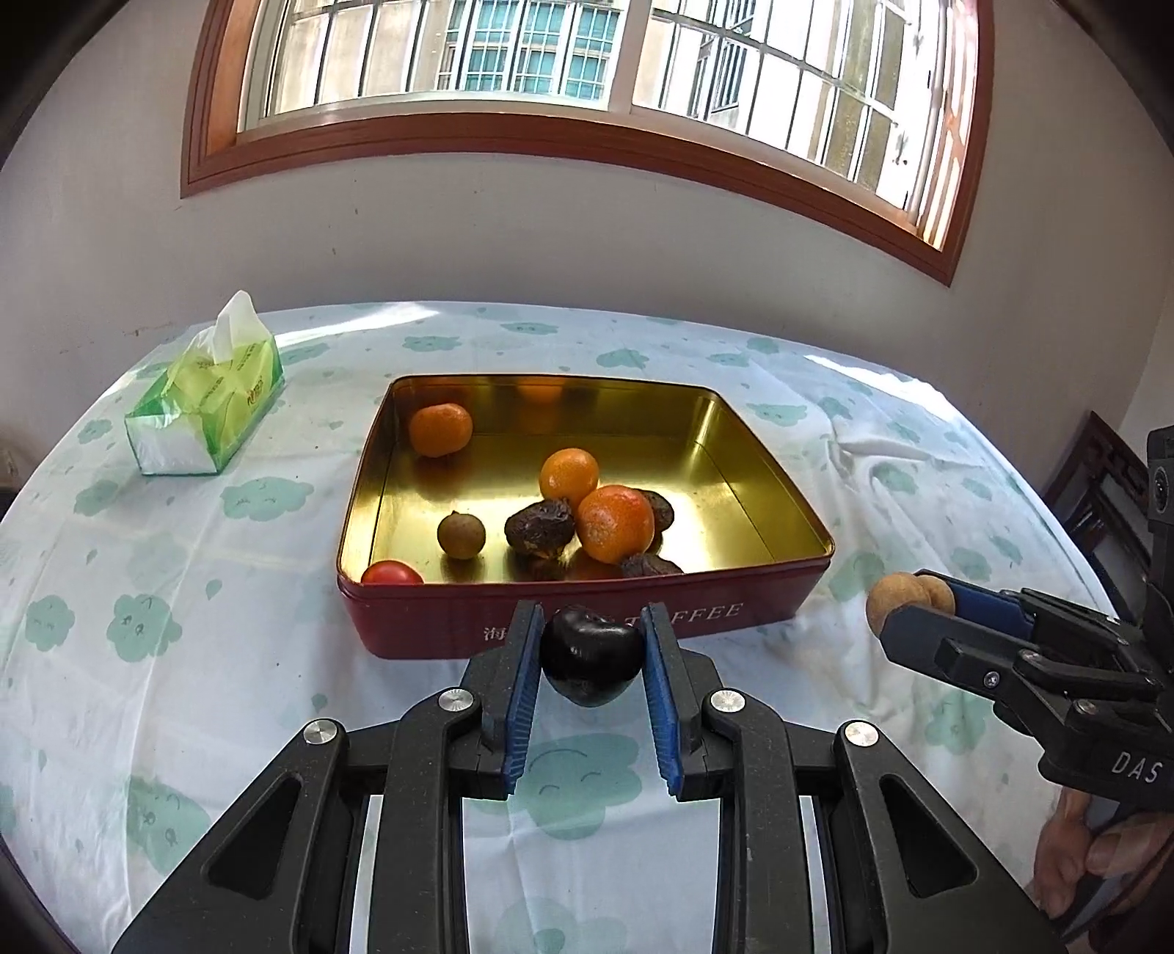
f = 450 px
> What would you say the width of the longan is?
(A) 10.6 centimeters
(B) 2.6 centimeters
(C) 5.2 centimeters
B
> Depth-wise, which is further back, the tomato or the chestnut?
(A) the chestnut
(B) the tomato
B
